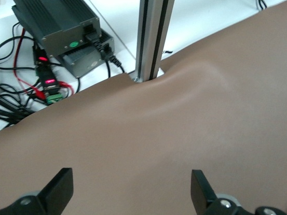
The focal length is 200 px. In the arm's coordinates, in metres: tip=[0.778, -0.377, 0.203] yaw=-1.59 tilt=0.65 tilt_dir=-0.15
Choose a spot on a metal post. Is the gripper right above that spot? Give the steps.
Metal post: pixel (152, 29)
Spot straight below the gripper: (128, 205)
Error right in the image ≈ 0.030 m
Error up in the image ≈ 0.240 m
Image right, in the arm's axes = (cos(yaw), sin(yaw)) = (cos(-1.59), sin(-1.59)) = (-0.019, -1.000)
Image up, in the arm's axes = (-sin(yaw), cos(yaw)) = (1.000, -0.019)
Move = error right * image right + error up * image up = 0.030 * (-0.019, -1.000) + 0.240 * (1.000, -0.019) = (0.239, -0.035) m
New position = tip + move = (0.778, -0.377) + (0.239, -0.035) = (1.017, -0.412) m
Distance to move = sqrt(0.239^2 + (-0.035)^2) = 0.242 m
Lined up (within 0.02 m)? 0.242 >= 0.02, so no
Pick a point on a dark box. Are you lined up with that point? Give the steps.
Dark box: pixel (55, 14)
Spot straight below the gripper: (128, 205)
Error right in the image ≈ -0.156 m
Error up in the image ≈ 0.332 m
Image right, in the arm's axes = (cos(yaw), sin(yaw)) = (cos(-1.59), sin(-1.59)) = (-0.019, -1.000)
Image up, in the arm's axes = (-sin(yaw), cos(yaw)) = (1.000, -0.019)
Move = error right * image right + error up * image up = -0.156 * (-0.019, -1.000) + 0.332 * (1.000, -0.019) = (0.335, 0.150) m
New position = tip + move = (0.778, -0.377) + (0.335, 0.150) = (1.113, -0.227) m
Distance to move = sqrt(0.335^2 + 0.150^2) = 0.367 m
Lined up (within 0.02 m)? 0.367 >= 0.02, so no
